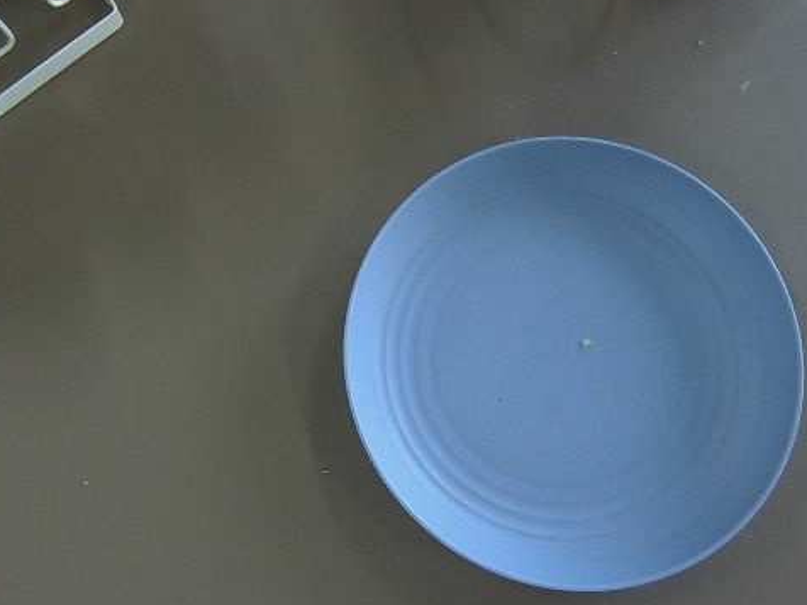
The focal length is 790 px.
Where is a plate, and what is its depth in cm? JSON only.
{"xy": [575, 349], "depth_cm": 41.3}
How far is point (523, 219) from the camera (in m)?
0.427
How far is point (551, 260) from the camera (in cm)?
42.3
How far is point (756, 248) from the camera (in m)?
0.400
